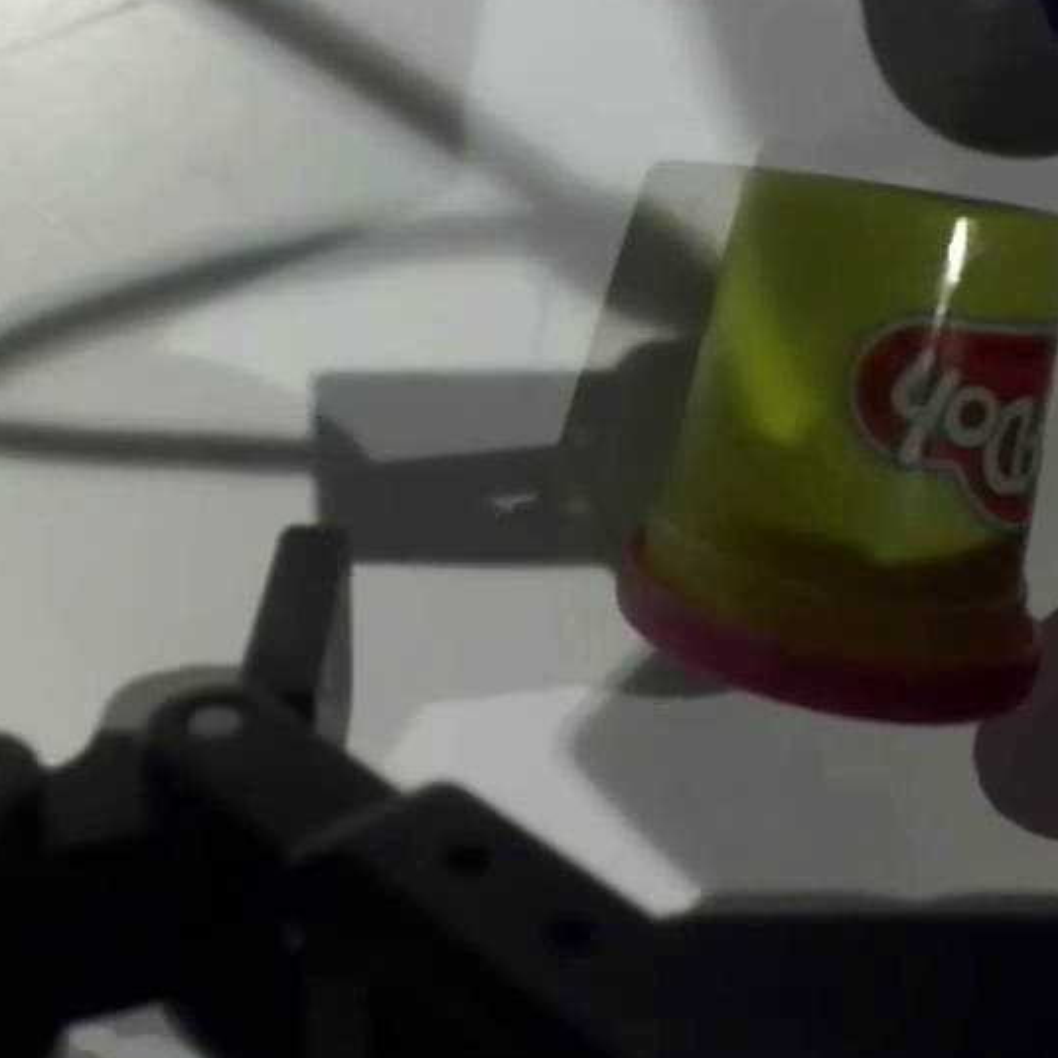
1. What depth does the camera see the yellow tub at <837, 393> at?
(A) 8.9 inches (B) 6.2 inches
(B) 6.2 inches
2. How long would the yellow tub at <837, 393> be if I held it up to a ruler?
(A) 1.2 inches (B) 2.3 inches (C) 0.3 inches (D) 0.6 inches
(B) 2.3 inches
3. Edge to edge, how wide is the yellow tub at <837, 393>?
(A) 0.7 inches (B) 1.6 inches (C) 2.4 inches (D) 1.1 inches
(B) 1.6 inches
